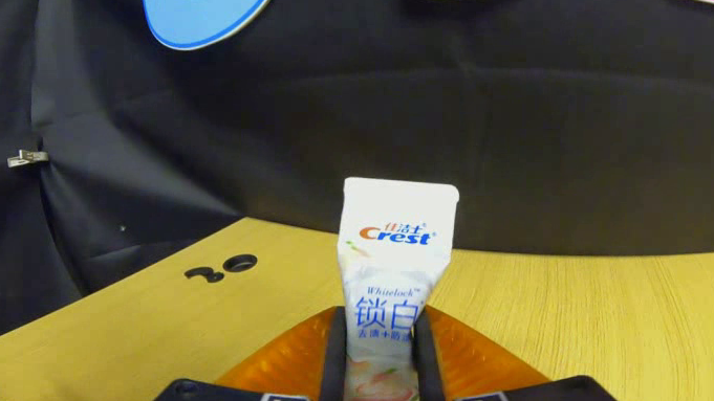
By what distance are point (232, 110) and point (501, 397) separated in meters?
0.438

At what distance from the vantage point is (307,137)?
386 mm

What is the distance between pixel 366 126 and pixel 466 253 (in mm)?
219

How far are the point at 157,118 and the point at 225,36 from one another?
0.226m

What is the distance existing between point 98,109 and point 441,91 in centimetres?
59.2

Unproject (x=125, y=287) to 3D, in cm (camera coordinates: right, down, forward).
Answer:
(-34.0, 15.6, 39.7)

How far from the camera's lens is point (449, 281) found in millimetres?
365

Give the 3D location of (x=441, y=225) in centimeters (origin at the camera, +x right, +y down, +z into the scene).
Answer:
(3.3, 1.1, 12.7)

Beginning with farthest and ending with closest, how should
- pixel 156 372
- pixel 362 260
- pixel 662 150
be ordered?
pixel 156 372, pixel 662 150, pixel 362 260

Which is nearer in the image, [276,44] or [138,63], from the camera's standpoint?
[276,44]

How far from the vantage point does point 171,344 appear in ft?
0.950

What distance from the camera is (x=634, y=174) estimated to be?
0.245 meters

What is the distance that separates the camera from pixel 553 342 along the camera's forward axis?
240 millimetres

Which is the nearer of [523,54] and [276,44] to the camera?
[523,54]

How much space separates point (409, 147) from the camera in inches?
13.31

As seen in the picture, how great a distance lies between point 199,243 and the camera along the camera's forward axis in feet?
1.697

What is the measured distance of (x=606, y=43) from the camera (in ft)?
0.619

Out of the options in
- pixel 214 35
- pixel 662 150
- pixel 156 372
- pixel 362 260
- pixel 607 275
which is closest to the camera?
pixel 362 260

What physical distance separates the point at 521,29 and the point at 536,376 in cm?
26.9

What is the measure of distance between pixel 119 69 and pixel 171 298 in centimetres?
42.6

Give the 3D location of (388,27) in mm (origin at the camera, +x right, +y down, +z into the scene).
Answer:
(27, -173, 263)

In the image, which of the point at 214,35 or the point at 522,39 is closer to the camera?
the point at 522,39

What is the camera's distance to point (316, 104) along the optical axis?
0.348 metres
